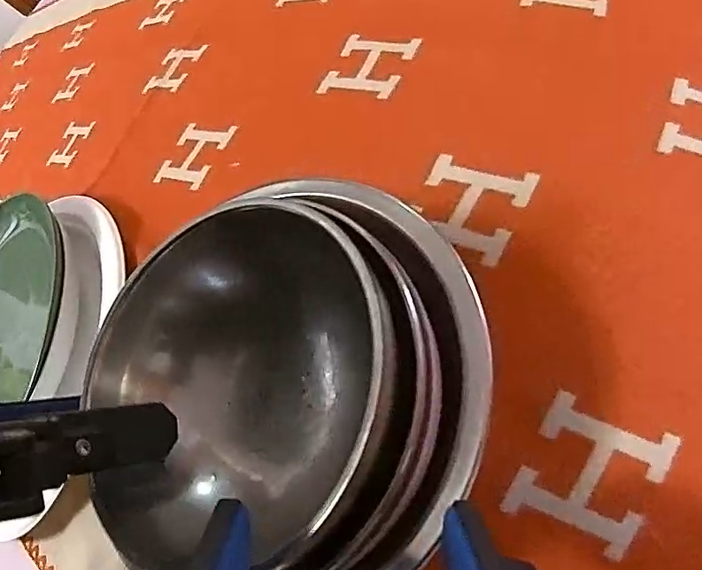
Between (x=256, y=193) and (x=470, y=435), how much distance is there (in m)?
0.115

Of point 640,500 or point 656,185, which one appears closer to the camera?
point 640,500

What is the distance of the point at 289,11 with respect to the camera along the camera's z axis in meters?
0.330

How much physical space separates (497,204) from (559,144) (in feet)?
0.126

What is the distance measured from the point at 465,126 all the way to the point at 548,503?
159mm

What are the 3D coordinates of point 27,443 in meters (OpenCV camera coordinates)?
(-0.072, 0.033, 0.101)

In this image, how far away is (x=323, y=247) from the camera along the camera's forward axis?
5.70 inches

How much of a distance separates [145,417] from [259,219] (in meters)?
0.070

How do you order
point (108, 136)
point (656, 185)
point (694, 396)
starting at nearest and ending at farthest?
point (694, 396)
point (656, 185)
point (108, 136)

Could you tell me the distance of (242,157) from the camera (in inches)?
11.23

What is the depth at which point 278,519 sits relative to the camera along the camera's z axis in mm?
134

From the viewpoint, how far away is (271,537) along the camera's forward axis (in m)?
0.129

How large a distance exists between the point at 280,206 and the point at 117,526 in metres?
0.113

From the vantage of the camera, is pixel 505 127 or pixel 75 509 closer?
pixel 505 127

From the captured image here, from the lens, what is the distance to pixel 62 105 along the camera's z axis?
1.462 ft

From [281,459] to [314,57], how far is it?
0.235 m

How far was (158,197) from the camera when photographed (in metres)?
0.306

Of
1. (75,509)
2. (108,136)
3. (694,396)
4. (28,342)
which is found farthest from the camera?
(108,136)

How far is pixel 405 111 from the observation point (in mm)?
247

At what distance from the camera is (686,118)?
0.185 meters

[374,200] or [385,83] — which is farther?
[385,83]

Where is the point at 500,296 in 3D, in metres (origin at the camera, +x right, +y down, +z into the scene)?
(0.054, 0.003, 0.192)

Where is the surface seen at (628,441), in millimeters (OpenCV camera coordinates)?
(89, 47, 152)
